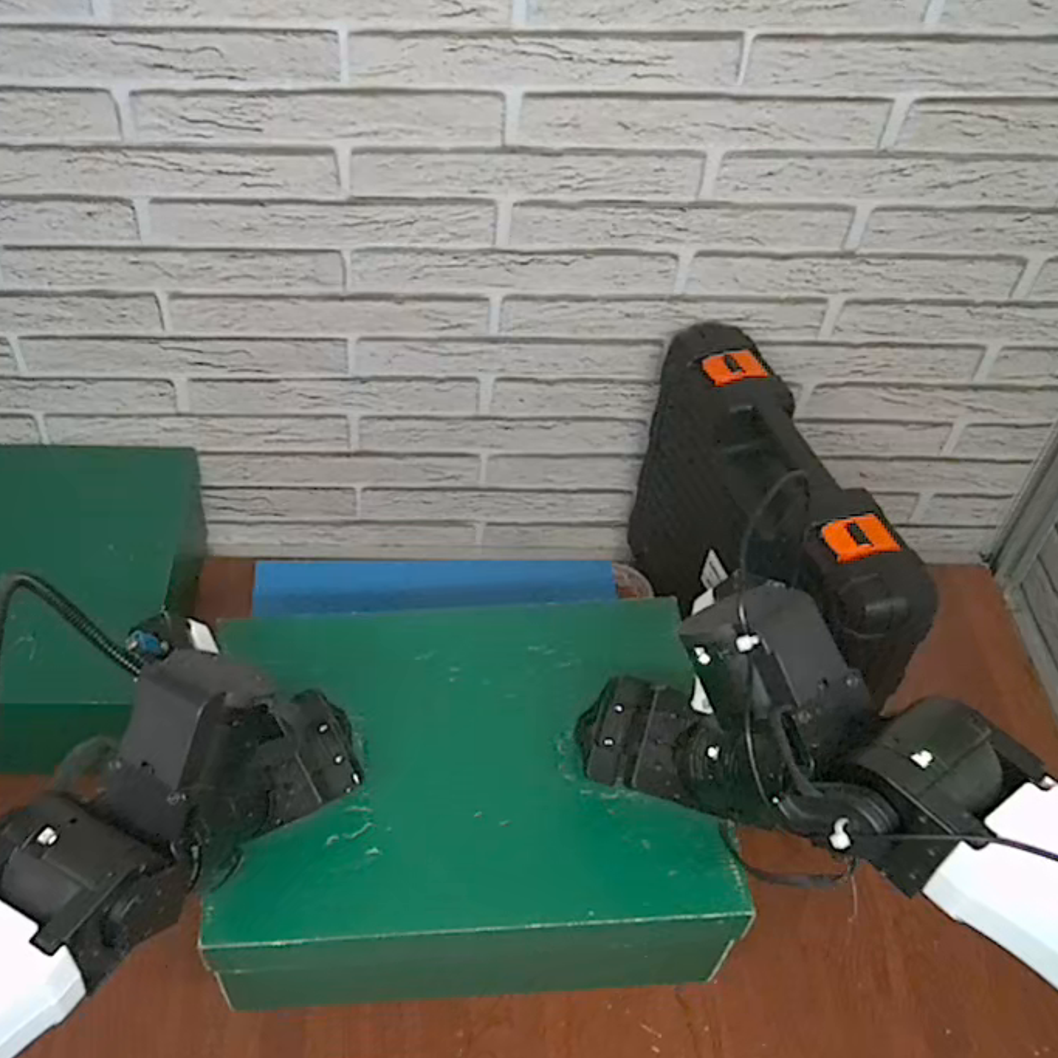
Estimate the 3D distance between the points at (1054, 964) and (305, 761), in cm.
39.3
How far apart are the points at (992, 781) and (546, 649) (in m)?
0.343
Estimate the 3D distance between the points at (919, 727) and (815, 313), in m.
0.642
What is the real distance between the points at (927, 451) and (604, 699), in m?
0.702
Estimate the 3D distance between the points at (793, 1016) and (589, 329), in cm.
64.5
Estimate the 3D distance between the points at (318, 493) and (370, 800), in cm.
57.0
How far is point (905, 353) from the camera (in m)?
1.089
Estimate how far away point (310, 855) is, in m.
0.692
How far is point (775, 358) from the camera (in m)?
1.089
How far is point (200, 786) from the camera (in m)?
0.560
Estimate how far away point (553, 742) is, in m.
0.751
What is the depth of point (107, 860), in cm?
51.0
